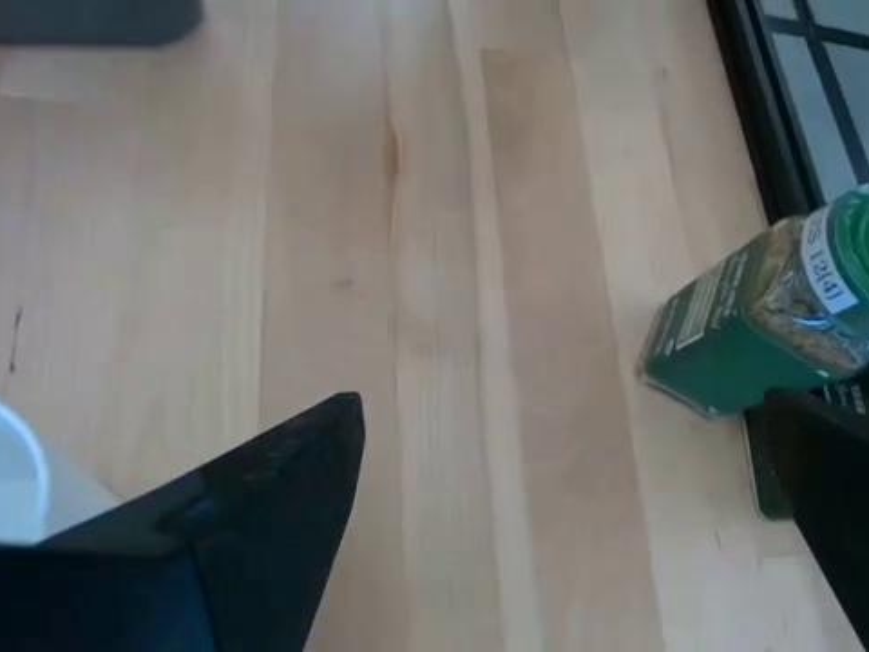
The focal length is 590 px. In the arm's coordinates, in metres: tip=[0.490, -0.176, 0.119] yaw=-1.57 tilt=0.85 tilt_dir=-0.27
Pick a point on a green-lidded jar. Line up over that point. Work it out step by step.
Green-lidded jar: at (839, 283)
Spot straight below the gripper: (438, 512)
Offset right in the picture ≈ 0.088 m
Offset up in the picture ≈ 0.049 m
Picture right, in the arm's axes = (cos(yaw), sin(yaw)) = (cos(-1.57), sin(-1.57)) = (0.001, -1.000)
Picture up, in the arm's axes = (-sin(yaw), cos(yaw)) = (1.000, 0.001)
Move = offset right * picture right + offset up * picture up = 0.088 * (0.001, -1.000) + 0.049 * (1.000, 0.001) = (0.049, -0.088) m
Goal = tip + move = (0.490, -0.176) + (0.049, -0.088) = (0.539, -0.264) m
Length of the move = sqrt(0.049^2 + (-0.088)^2) = 0.101 m
Lined up before the move (within 0.02 m)? 0.101 >= 0.02, so no
